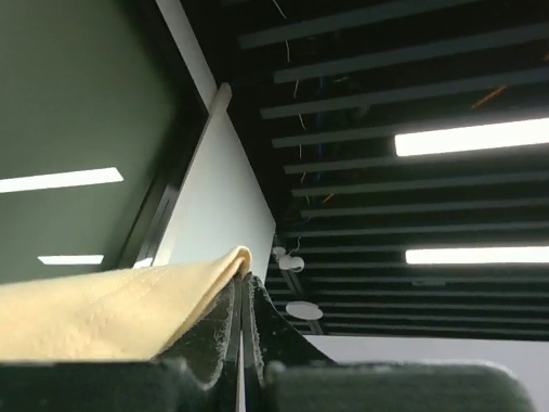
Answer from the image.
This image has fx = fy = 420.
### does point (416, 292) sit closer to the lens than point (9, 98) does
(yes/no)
No.

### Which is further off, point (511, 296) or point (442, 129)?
Point (511, 296).

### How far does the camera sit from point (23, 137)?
0.77 m.

